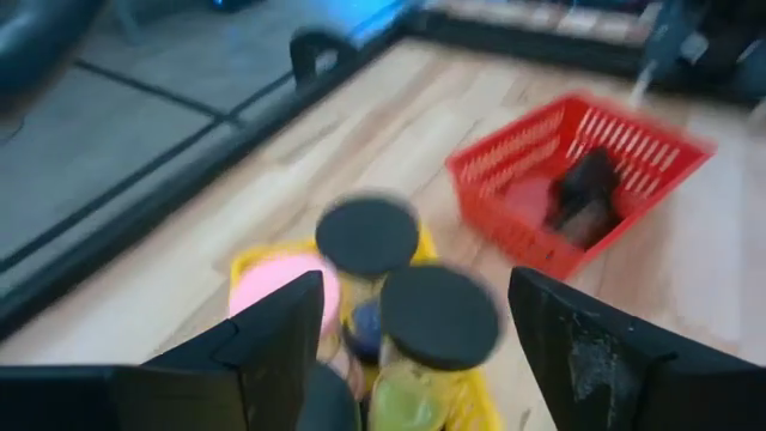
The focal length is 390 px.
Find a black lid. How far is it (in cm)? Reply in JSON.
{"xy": [439, 319], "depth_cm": 13.5}
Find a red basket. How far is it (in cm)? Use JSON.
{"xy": [535, 147], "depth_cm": 32.8}
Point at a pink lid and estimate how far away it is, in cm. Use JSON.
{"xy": [280, 268], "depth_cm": 15.7}
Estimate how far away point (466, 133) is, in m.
0.386
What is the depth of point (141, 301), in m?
0.273
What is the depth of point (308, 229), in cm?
31.2
